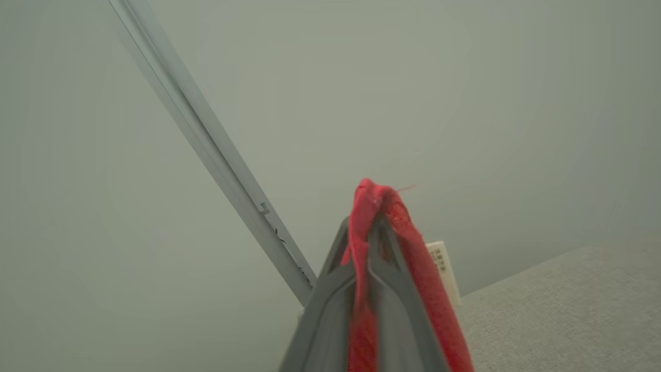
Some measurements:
<question>Work out which of the spot at pixel (146,164) and the spot at pixel (541,286) is closer to the camera.</question>
<answer>spot at pixel (541,286)</answer>
<question>Camera-to-spot at pixel (175,290) range, in centimetres? Just the number.</question>
<answer>69.9</answer>
<question>Would you say the spot at pixel (340,130) or the spot at pixel (535,291) is farther from the camera?</question>
<answer>spot at pixel (340,130)</answer>
<question>Tell me how far into the scene the spot at pixel (35,172) sits, measured from the camera. Measure in centimetres. Just the number.</question>
<answer>63.0</answer>
<question>Report the depth value at the spot at pixel (50,61). Measure in centimetres. Just the number.</question>
<answer>56.1</answer>
<question>Could you tell me how far apart the spot at pixel (535,291) and the spot at pixel (541,286) really are, in centimetres? Just the number.</question>
<answer>1.2</answer>
